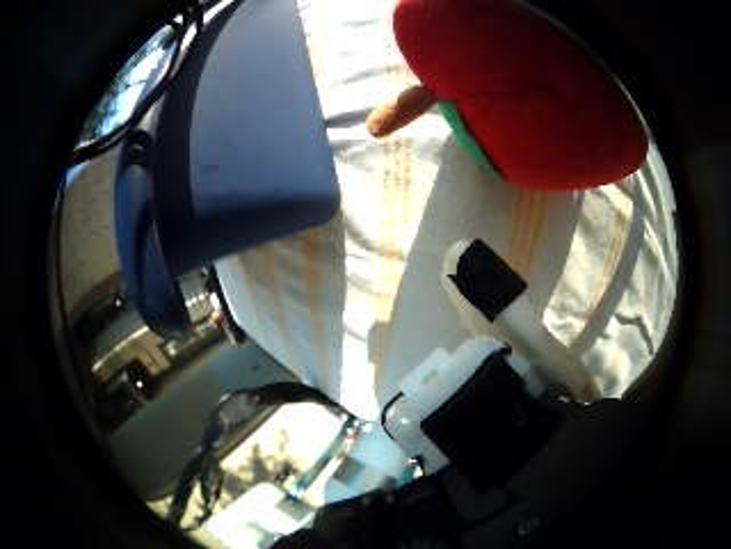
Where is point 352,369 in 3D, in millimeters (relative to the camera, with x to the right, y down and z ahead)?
(-12, 103, 165)

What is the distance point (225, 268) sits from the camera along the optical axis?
26.5 cm

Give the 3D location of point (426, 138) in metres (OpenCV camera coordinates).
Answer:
(0.029, -0.062, 0.067)

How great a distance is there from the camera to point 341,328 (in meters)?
0.146

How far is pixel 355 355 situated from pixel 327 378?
0.303ft

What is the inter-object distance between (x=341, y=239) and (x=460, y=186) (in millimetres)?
75

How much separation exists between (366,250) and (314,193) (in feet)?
0.150

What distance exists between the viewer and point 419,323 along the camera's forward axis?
10.6 cm

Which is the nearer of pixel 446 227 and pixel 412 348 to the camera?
pixel 446 227

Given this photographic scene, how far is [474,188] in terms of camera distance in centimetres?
6.5

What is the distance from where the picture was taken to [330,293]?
137 mm

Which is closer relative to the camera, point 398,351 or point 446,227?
point 446,227

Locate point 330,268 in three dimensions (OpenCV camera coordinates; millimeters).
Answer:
(-26, -1, 127)

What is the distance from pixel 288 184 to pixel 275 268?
4.96 inches

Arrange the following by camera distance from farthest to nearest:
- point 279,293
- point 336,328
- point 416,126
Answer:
point 279,293 → point 336,328 → point 416,126

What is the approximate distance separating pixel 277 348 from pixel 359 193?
28.6cm

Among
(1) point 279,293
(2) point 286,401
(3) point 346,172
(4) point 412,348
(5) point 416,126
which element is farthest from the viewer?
(2) point 286,401

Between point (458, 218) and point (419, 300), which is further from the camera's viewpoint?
point (419, 300)

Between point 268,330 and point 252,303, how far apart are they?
0.051 m

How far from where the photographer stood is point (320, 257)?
0.127 metres

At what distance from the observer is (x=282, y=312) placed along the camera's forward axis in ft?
0.640

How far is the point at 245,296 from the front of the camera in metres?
0.249

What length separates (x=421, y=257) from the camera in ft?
0.296
